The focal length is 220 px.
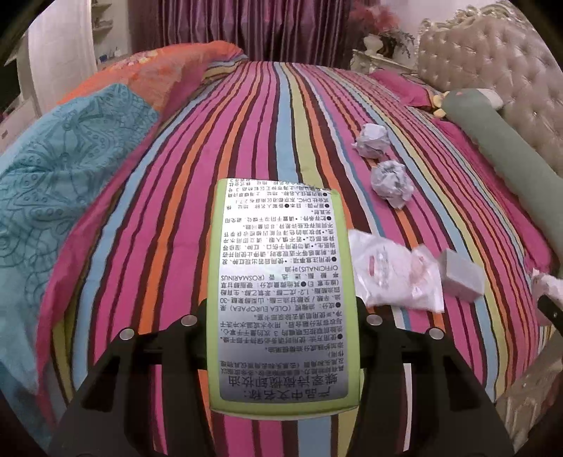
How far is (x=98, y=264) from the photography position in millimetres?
211

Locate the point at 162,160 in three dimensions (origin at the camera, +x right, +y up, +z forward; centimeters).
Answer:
(-22.2, 12.7, 34.5)

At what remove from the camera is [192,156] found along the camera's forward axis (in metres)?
0.352

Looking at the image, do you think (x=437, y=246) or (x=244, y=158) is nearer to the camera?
(x=437, y=246)

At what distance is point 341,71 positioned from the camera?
1.012m

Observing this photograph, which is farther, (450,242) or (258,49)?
(258,49)

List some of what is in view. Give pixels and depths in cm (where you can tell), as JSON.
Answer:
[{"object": "tufted headboard", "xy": [493, 59]}, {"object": "green box", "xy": [281, 291], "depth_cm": 6.2}, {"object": "small grey box", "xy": [461, 274], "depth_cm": 20.2}, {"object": "clear plastic bag", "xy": [397, 274]}, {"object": "striped bed", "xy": [246, 140], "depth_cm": 38.9}]

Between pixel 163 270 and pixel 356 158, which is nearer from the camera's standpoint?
pixel 163 270

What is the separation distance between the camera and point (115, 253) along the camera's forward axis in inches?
8.88

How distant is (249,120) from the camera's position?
17.49 inches

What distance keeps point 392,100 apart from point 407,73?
76.2 centimetres

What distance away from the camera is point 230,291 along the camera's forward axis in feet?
0.203

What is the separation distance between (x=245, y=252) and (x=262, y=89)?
720 mm

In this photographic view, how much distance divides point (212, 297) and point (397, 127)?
0.663 meters

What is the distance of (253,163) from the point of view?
0.345m

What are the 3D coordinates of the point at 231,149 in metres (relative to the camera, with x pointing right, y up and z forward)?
(-0.092, 0.143, 0.368)

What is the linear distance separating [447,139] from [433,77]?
2.795 feet

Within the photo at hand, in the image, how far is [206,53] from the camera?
53.3 cm
